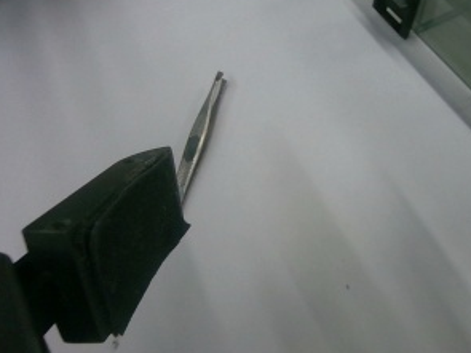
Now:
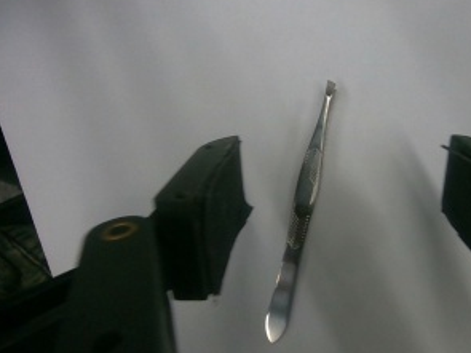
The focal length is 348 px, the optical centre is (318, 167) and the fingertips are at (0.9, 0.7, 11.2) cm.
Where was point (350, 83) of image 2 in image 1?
[237, 77]
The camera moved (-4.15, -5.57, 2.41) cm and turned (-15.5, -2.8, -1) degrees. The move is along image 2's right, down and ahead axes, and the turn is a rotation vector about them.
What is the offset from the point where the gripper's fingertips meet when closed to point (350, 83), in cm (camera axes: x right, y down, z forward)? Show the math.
Same point in image 1: (237, 77)
Lens distortion: small
Without the rotation = (237, 77) rotated by (15.5, 2.8, 1) degrees = (249, -34)
Disparity in y = -34 − 83 = -117 px
Pixels from centre = -34 − 167 = -201 px
Depth = (focal length × move down − pixels from centre × move ahead) ÷ disparity = (348 × (-5.57) − (-201) × 2.41) ÷ (-117) = (-1938.36 − (-484.41)) ÷ (-117) = -1453.95 ÷ (-117) = 12.4 cm
Right of the camera = (x − centre x) × depth ÷ focal length = (350 − 318) × 12.4 ÷ 348 = 1.1 cm
Down from the camera = (y − centre y) × depth ÷ focal length = (83 − 167) × 12.4 ÷ 348 = -3.0 cm
From the fingertips = (right, down, depth) − fingertips = (1.1, -3.0, 12.4) − (0.9, 0.7, 11.2) = (0.2, -3.7, 1.2) cm
Is that point where the fingertips would close? no
